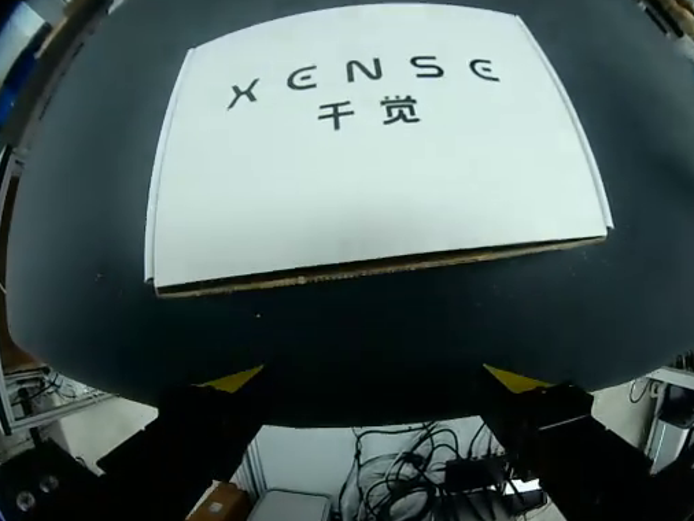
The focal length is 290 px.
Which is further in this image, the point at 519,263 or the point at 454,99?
the point at 519,263

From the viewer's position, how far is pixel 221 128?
4.15 inches

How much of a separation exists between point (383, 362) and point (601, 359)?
0.133 meters

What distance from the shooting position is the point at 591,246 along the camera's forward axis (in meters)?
0.124

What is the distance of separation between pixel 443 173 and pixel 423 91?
0.127 feet

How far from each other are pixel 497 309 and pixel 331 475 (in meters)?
0.888

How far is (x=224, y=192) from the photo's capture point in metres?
0.101

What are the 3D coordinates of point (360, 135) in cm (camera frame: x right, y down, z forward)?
(0.4, -4.6, 10.0)

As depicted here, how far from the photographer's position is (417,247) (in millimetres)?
93

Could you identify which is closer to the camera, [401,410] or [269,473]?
[401,410]

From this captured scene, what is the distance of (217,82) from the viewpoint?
110 mm

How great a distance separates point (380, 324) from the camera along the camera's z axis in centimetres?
13.0

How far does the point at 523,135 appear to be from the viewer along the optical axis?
9.6 cm

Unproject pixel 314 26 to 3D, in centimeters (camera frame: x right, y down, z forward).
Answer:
(-2.0, -12.0, 11.1)

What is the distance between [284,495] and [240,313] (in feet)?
3.040

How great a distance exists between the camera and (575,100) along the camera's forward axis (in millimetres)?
138

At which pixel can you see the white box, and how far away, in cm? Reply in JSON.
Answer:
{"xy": [376, 139], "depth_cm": 9.9}

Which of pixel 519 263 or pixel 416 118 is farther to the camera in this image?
pixel 519 263
